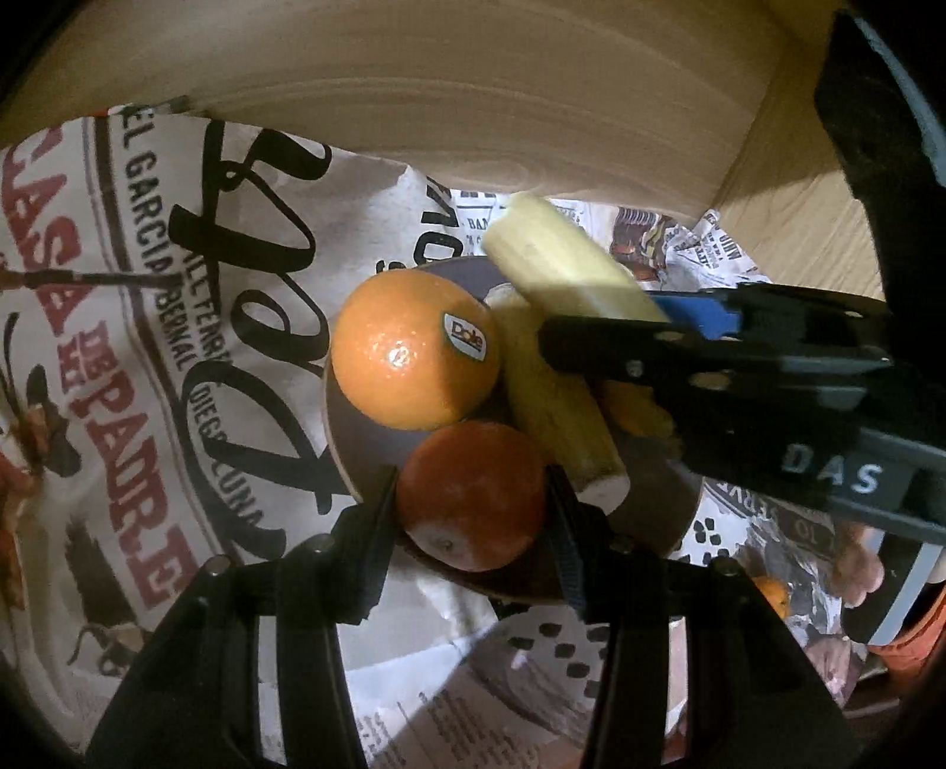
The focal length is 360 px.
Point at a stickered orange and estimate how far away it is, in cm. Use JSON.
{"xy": [415, 348], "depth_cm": 11.6}
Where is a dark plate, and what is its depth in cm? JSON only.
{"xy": [658, 508], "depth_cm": 14.8}
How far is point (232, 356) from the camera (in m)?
0.157
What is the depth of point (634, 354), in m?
0.088
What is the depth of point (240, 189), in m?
0.114
